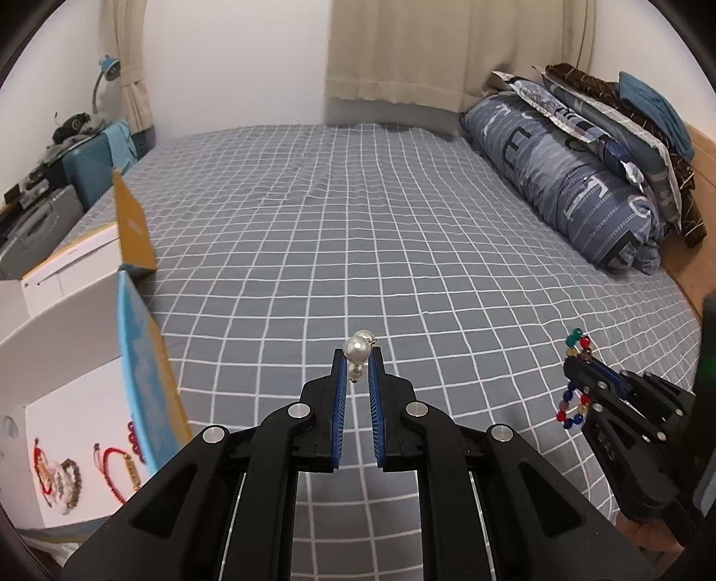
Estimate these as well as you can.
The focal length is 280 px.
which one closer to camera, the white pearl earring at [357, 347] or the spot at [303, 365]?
white pearl earring at [357, 347]
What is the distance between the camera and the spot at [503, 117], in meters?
0.729
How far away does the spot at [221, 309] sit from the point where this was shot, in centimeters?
34.3
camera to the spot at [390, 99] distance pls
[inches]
32.3
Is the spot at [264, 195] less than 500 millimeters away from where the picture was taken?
no
